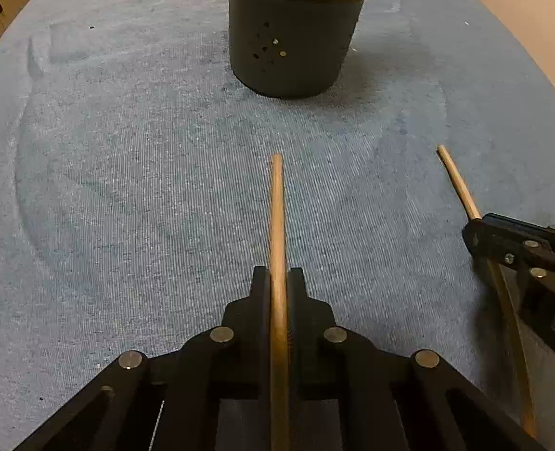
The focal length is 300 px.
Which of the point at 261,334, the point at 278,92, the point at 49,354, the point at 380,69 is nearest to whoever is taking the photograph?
the point at 261,334

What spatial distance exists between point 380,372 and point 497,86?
0.914ft

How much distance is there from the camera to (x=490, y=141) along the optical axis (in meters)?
0.17

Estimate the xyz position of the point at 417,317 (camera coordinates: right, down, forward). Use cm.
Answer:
(6.7, 4.6, 12.7)

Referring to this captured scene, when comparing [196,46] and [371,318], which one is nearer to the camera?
[371,318]

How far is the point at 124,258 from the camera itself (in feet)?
0.42

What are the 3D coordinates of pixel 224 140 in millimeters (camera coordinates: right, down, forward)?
(-29, -45, 152)

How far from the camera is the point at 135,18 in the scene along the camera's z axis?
0.19 metres

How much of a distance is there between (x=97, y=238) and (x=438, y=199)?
0.601 ft

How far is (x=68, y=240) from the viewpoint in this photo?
0.13m

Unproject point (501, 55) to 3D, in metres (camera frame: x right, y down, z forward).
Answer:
(0.255, -0.184, 0.220)

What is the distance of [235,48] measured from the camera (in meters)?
0.15

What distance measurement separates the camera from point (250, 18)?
4.64 inches

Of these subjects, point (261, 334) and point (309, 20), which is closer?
point (261, 334)

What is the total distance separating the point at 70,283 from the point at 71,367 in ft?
0.14

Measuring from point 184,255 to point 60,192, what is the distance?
86 millimetres

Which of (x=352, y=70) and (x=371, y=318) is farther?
(x=352, y=70)

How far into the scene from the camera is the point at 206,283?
0.13 meters

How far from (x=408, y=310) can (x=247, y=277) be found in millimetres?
78

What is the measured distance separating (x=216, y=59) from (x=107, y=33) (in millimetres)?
118

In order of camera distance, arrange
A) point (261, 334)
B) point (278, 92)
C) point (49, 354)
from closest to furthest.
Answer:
point (261, 334)
point (49, 354)
point (278, 92)

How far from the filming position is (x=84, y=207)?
0.13m

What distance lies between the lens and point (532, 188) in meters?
0.16
